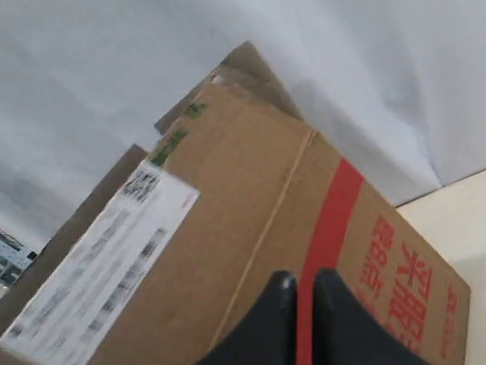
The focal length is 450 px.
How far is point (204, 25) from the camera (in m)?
0.409
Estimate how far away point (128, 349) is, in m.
0.180
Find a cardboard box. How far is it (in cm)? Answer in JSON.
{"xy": [282, 204], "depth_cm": 22.6}
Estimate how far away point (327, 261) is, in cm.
23.5
